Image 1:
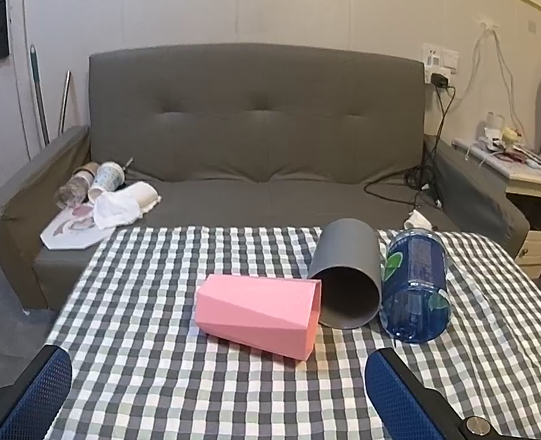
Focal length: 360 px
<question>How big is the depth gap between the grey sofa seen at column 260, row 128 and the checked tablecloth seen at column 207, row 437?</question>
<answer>~90.9 centimetres</answer>
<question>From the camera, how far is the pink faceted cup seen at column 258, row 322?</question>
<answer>~26.0 centimetres</answer>
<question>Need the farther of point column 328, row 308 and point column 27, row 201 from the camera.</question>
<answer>point column 27, row 201</answer>
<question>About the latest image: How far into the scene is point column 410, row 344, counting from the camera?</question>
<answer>~30.0 centimetres</answer>
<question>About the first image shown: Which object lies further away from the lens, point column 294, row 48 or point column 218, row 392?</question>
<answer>point column 294, row 48</answer>
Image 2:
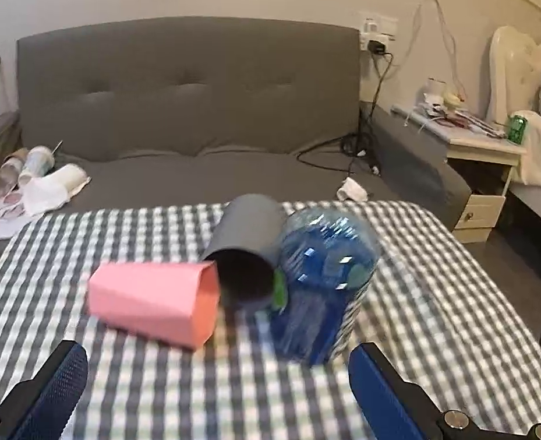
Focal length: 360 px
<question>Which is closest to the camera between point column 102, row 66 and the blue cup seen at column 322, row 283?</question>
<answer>the blue cup seen at column 322, row 283</answer>
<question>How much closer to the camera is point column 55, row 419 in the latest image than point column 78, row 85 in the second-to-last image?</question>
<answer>103.8 centimetres</answer>
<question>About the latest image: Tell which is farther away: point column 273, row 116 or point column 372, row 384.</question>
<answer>point column 273, row 116</answer>
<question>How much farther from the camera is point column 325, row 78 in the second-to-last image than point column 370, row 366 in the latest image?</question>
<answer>99.7 centimetres</answer>
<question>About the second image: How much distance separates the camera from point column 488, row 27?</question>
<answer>~124.4 centimetres</answer>
